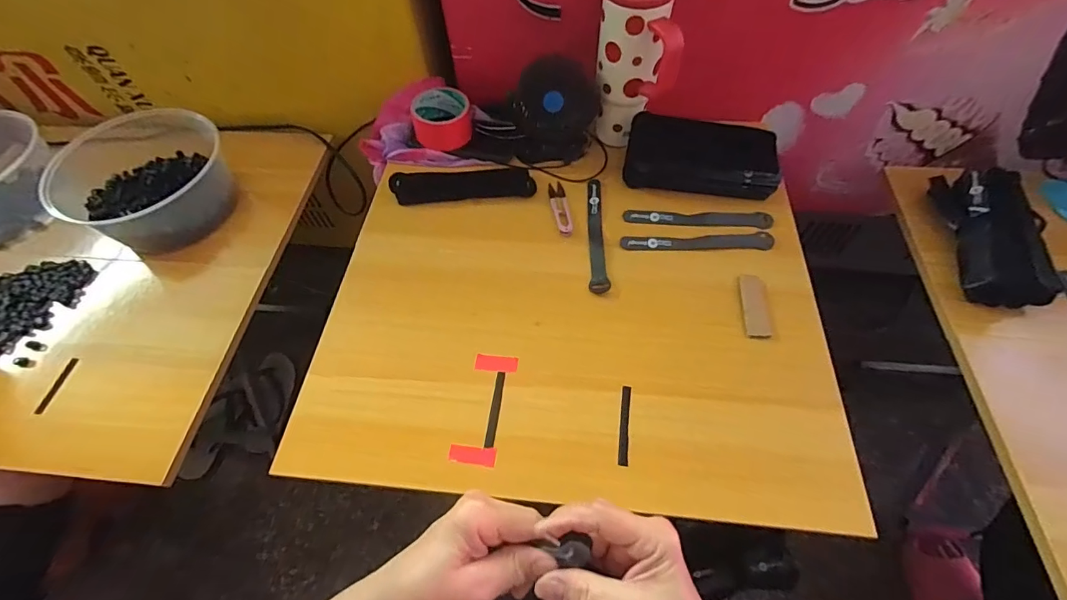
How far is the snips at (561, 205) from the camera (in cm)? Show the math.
Opposite edges: (553, 182), (569, 236)
Physical size ≈ 7.9 cm
Size in the image = √((569 − 553)² + (236 − 182)²) = 56 px
Focal length ≈ 450 px
Depth = focal length × physical size ÷ size in the image = 450 × 7.9 ÷ 56 = 63.5 cm
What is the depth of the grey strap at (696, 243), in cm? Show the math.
Opposite edges: (620, 243), (774, 241)
Physical size ≈ 20.2 cm
Size in the image = √((774 − 620)² + (243 − 241)²) = 154 px
Depth = focal length × physical size ÷ size in the image = 450 × 20.2 ÷ 154 = 59.0 cm
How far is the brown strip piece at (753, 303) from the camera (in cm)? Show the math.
Opposite edges: (749, 275), (760, 339)
Physical size ≈ 7.8 cm
Size in the image = √((760 − 749)² + (339 − 275)²) = 65 px
Depth = focal length × physical size ÷ size in the image = 450 × 7.8 ÷ 65 = 54.0 cm
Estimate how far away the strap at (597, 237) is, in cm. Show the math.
Opposite edges: (597, 179), (600, 294)
Physical size ≈ 15.6 cm
Size in the image = √((600 − 597)² + (294 − 179)²) = 115 px
Depth = focal length × physical size ÷ size in the image = 450 × 15.6 ÷ 115 = 61.0 cm
